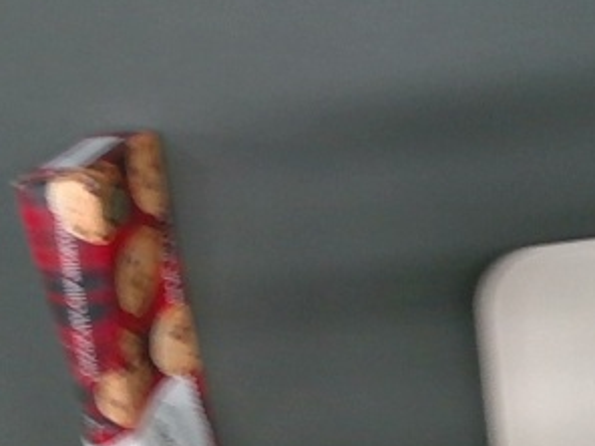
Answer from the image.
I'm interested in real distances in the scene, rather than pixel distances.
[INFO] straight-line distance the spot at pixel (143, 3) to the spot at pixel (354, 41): 0.113 meters
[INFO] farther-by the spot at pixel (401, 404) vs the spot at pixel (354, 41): 0.063 meters
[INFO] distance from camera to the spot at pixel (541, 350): 0.457 meters
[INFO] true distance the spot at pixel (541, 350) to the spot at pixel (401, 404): 0.091 meters
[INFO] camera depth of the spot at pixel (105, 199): 0.360 meters
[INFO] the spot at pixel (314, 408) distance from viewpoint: 0.489 meters
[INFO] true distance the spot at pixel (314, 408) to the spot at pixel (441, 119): 0.196 meters
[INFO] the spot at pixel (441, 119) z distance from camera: 0.425 meters
